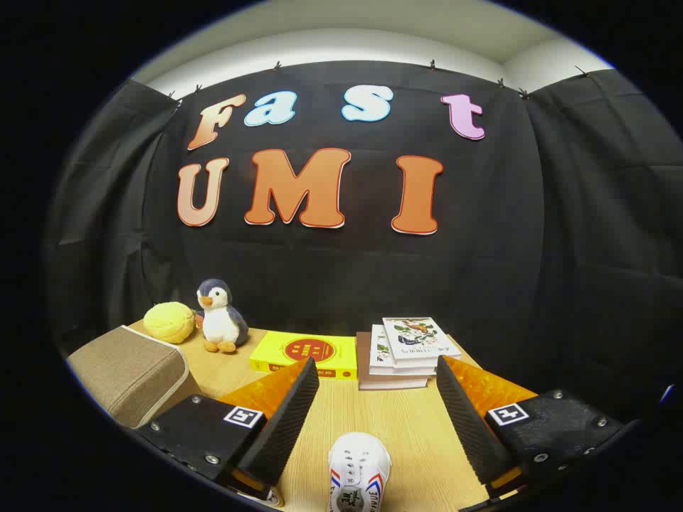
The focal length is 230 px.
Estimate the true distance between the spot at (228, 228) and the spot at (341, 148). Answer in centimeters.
I'd say 53.8 centimetres.

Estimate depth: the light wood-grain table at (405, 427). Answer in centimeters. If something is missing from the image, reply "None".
Roughly 29.8 centimetres from the viewpoint.

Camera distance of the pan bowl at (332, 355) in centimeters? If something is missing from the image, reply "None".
None

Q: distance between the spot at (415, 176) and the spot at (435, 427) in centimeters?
Estimated: 81.8 centimetres.

